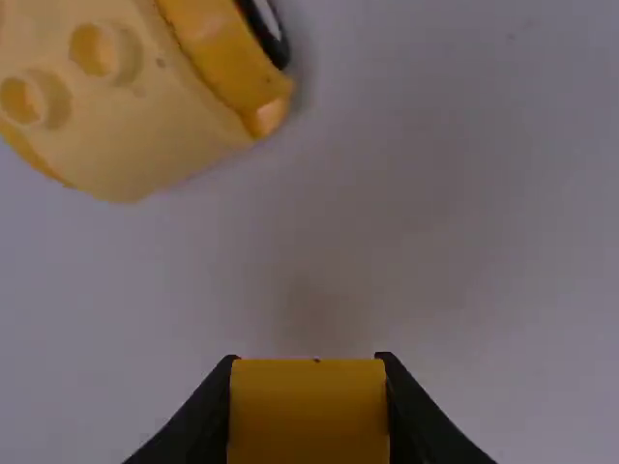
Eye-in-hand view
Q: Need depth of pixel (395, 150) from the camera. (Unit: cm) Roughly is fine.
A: 10
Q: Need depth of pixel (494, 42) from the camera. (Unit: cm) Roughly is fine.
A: 9
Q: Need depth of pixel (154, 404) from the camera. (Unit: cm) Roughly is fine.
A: 16
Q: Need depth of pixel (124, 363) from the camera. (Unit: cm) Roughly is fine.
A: 15
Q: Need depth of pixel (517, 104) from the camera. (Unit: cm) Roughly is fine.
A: 9
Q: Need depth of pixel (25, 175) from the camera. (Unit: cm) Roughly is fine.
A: 11
